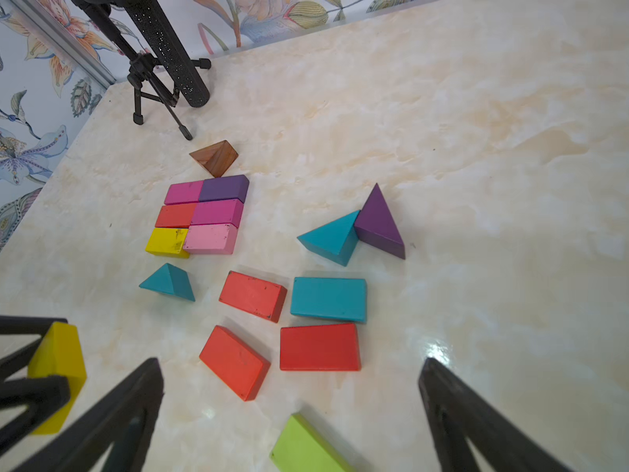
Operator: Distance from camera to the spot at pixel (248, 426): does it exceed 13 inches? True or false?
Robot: False
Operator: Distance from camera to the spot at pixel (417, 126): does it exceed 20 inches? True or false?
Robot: False
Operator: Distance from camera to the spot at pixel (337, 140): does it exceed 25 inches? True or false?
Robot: False
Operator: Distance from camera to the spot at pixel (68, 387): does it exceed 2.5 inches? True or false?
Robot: True
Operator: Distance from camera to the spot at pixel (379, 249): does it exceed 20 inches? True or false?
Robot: False
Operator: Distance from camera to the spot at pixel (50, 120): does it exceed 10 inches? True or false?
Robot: True
